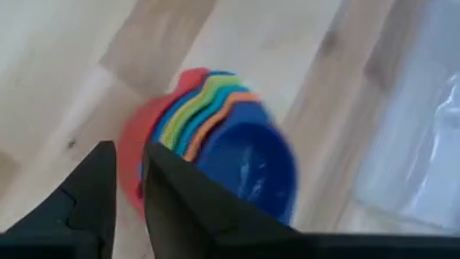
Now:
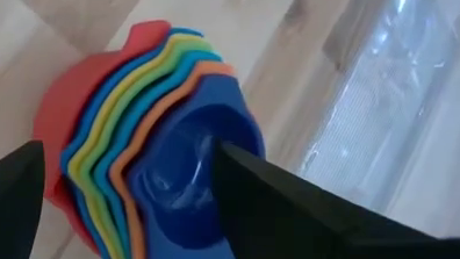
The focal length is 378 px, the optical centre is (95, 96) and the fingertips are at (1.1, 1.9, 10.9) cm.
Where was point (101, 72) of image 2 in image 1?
[159, 110]
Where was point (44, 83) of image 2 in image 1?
[120, 122]
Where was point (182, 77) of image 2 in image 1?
[218, 106]
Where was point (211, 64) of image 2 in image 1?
[240, 94]
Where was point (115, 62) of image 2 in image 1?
[169, 101]
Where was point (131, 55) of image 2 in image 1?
[180, 95]
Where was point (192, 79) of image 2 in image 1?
[225, 106]
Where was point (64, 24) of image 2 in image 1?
[130, 78]
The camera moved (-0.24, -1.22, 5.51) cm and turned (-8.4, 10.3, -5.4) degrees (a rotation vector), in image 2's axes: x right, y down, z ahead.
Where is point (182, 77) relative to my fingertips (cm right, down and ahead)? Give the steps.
Match in image 1: (218, 106)
Lens distortion: small
Without the rotation = (218, 106) rotated by (8.4, -10.3, 5.4) degrees = (148, 59)
Disparity in x = 148 - 182 = -34 px
Pixels from centre = 148 - 95 = 53 px
Depth = (focal length × move right - pixels from centre × move ahead) / disparity = (378 × (-0.24) - 53 × 5.51) / (-34) = (-90.72 - 292.03) / (-34) = -382.75 / (-34) = 11.3 cm
Right of the camera = (x - centre x) × depth / focal length = (182 - 95) × 11.3 / 378 = 2.6 cm
Down from the camera = (y - centre y) × depth / focal length = (77 - 96) × 11.3 / 378 = -0.6 cm
Offset = (right, down, depth) - fingertips = (2.6, -0.6, 11.3) - (1.1, 1.9, 10.9) = (1.5, -2.5, 0.4) cm
Is that point where the fingertips would close? no
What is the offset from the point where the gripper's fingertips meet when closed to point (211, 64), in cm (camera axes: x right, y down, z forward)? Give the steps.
Match in image 1: (240, 94)
Lens distortion: small
Without the rotation = (240, 94) rotated by (8.4, -10.3, 5.4) degrees = (169, 50)
Disparity in x = 169 - 211 = -42 px
Pixels from centre = 169 - 95 = 74 px
Depth = (focal length × move right - pixels from centre × move ahead) / disparity = (378 × (-0.24) - 74 × 5.51) / (-42) = (-90.72 - 407.74) / (-42) = -498.46 / (-42) = 11.9 cm
Right of the camera = (x - centre x) × depth / focal length = (211 - 95) × 11.9 / 378 = 3.7 cm
Down from the camera = (y - centre y) × depth / focal length = (64 - 96) × 11.9 / 378 = -1.0 cm
Offset = (right, down, depth) - fingertips = (3.7, -1.0, 11.9) - (1.1, 1.9, 10.9) = (2.6, -2.9, 1.0) cm
Is that point where the fingertips would close? no
